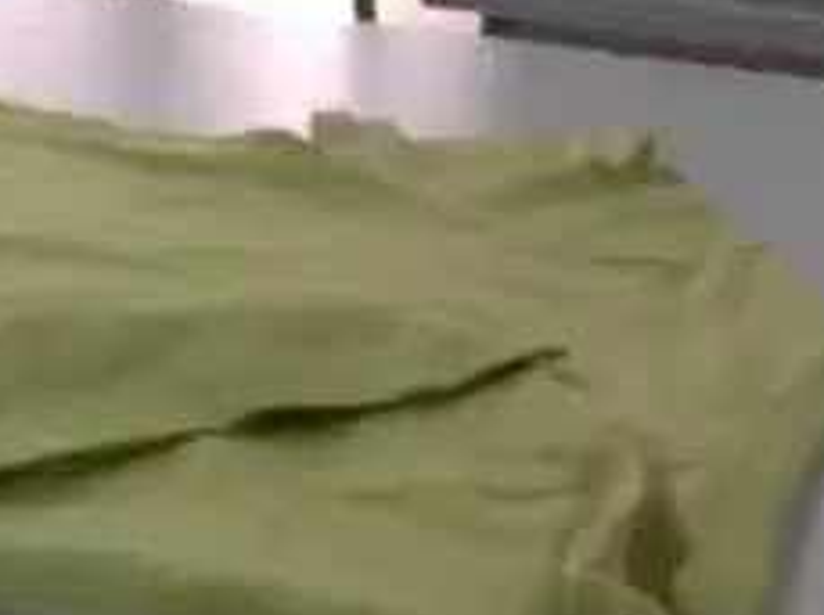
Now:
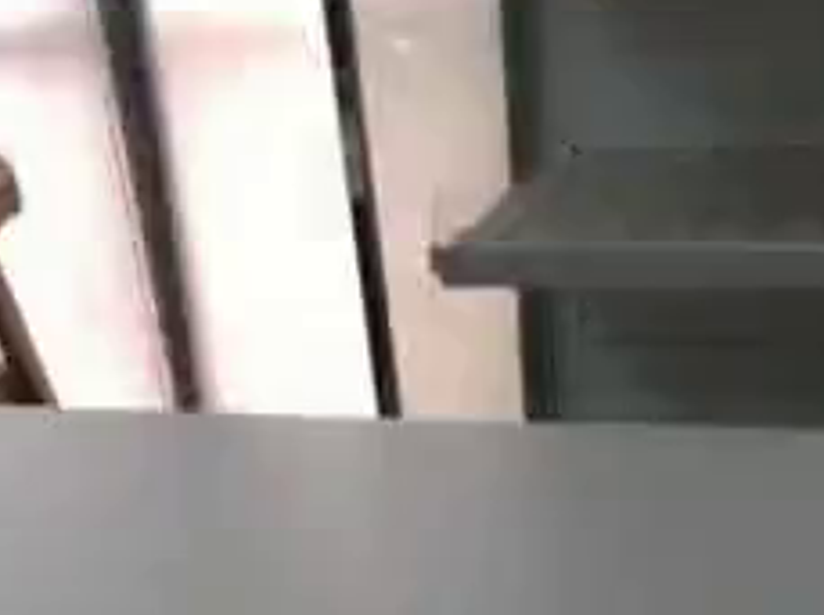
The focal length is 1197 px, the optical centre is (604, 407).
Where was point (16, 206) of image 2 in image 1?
out of view
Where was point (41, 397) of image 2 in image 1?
hidden
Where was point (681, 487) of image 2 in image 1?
[614, 80]
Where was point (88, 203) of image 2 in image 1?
out of view
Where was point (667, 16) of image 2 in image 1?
out of view
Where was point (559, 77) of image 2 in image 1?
out of view
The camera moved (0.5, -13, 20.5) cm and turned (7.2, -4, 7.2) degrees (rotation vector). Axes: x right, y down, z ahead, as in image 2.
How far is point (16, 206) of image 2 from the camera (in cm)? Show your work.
In image 1: out of view, so can't triangulate
Depth by eye ≈ 161.7 cm
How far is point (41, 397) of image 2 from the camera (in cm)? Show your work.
In image 1: hidden, so can't triangulate
Depth by eye ≈ 165.8 cm
